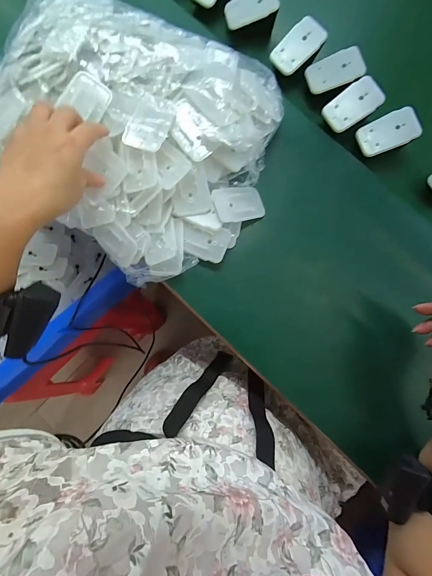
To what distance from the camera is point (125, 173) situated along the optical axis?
0.34 meters

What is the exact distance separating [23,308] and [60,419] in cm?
90.4

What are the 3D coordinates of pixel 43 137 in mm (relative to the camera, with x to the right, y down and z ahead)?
(-150, -131, 261)

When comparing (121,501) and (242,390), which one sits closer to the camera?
(121,501)

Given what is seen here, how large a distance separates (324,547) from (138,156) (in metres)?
0.41

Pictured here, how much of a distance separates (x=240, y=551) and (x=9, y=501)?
0.14m

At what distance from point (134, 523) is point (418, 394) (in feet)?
1.18

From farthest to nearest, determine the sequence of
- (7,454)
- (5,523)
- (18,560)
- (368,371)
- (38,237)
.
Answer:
1. (38,237)
2. (368,371)
3. (7,454)
4. (5,523)
5. (18,560)

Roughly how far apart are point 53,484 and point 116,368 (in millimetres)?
934

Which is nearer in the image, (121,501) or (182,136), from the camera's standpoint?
(121,501)

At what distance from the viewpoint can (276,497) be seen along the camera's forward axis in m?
0.23

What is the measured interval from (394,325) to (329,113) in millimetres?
283

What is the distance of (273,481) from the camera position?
25.0cm

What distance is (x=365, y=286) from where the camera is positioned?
1.262ft

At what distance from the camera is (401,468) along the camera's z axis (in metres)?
0.29

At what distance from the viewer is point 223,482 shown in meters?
0.22

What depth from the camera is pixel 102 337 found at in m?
0.92

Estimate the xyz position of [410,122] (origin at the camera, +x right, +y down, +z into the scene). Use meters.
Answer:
(0.238, -0.203, 0.368)

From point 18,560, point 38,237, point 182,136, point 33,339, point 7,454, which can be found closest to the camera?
point 18,560

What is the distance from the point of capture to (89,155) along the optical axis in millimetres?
338

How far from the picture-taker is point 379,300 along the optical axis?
37.7 centimetres

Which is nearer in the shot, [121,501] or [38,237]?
[121,501]

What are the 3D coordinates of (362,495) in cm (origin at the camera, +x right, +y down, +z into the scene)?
(20.5, 28.9, 41.8)
